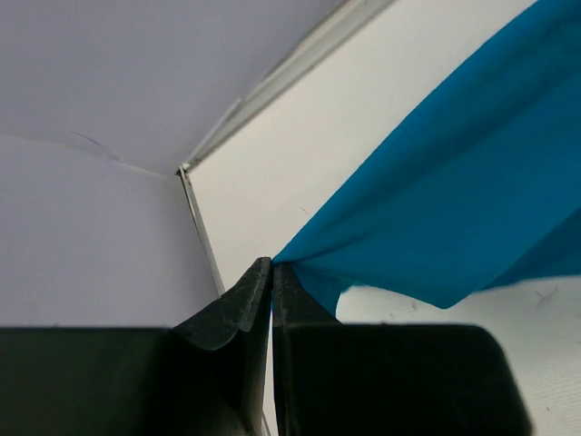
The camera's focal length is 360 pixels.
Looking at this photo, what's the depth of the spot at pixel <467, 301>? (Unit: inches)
roughly 15.5 in
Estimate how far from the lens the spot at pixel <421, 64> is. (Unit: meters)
roughly 0.448 m
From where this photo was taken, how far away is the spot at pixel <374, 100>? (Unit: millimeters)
roughly 481 mm
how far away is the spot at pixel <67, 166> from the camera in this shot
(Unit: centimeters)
roughly 53.0 cm
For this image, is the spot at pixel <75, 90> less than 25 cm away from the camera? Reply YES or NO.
NO
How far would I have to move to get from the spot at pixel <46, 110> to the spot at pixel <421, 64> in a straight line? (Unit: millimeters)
roughly 499 mm
